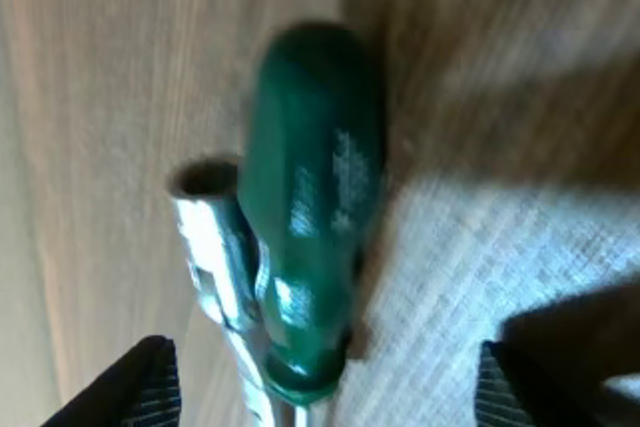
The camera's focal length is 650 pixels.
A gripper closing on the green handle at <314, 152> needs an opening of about 20 millimeters.
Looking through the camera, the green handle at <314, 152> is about 85 millimeters away.
